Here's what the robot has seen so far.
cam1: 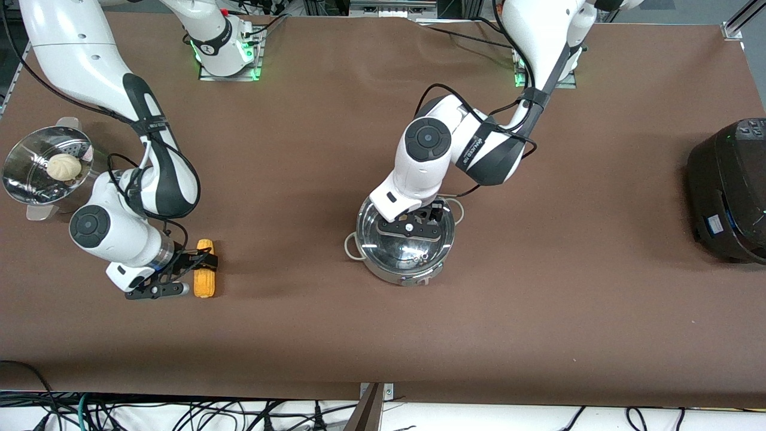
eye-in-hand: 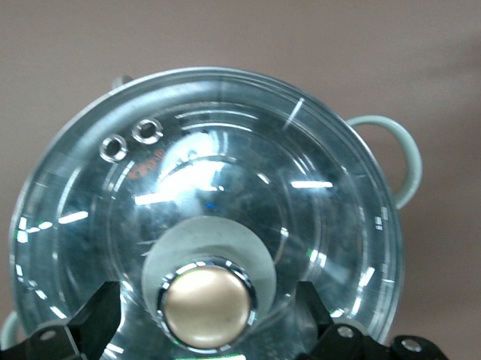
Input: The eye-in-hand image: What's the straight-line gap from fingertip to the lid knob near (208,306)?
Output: 1.1 inches
